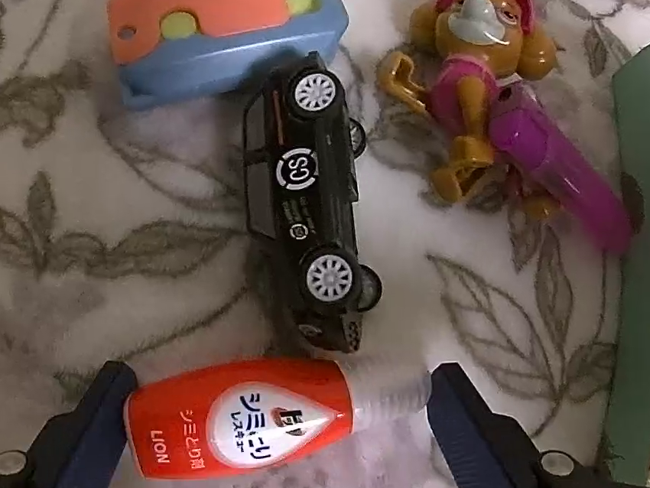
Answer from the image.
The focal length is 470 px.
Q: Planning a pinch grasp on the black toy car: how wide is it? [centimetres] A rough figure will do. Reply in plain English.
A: Close to 3 cm.
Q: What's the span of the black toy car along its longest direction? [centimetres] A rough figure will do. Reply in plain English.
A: I'd guess 7 cm.
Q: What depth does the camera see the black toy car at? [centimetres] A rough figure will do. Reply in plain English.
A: I'd estimate 10 cm.
